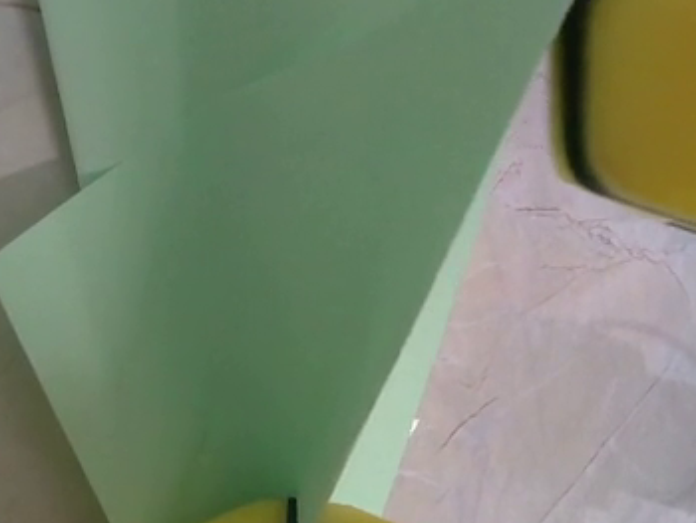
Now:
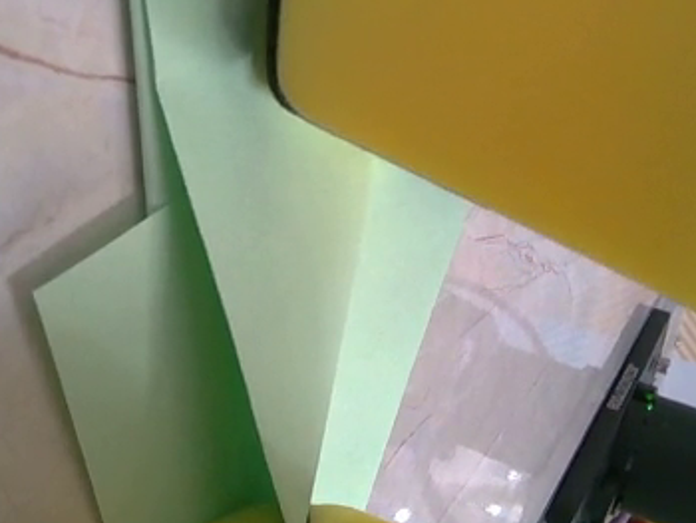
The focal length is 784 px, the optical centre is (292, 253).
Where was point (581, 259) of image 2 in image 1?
[690, 250]
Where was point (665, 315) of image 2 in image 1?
out of view
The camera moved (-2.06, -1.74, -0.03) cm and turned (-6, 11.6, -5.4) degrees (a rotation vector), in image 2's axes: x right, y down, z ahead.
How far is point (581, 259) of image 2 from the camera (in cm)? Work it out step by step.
In image 1: (690, 250)
Lens distortion: small
With the camera's turn undone = (690, 250) rotated by (6, -11.6, 5.4) degrees = (510, 199)
Parallax in x = 510 - 581 = -71 px
Pixels from centre = 510 - 292 = 218 px
Depth = (focal length · move right - pixels from centre · move ahead) / parallax = (784 · (-2.06) - 218 · (-0.03)) / (-71) = (-1615.04 - (-6.54)) / (-71) = -1608.5 / (-71) = 22.7 cm
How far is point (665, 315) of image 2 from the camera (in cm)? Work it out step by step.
In image 1: out of view, so can't triangulate
Depth by eye ≈ 46.6 cm
